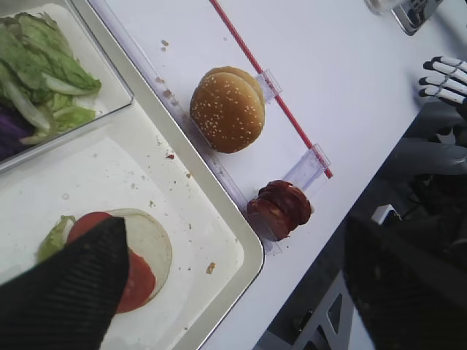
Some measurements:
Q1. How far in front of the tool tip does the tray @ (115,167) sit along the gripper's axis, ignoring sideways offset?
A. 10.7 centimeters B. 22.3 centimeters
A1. B.

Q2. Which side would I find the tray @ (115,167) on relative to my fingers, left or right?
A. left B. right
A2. A.

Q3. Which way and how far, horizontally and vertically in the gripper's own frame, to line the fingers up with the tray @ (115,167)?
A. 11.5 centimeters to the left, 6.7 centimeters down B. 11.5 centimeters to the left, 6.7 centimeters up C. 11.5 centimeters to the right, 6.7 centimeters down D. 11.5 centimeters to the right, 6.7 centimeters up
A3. A.

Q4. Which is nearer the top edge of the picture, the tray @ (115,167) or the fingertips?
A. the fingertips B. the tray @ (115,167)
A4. B.

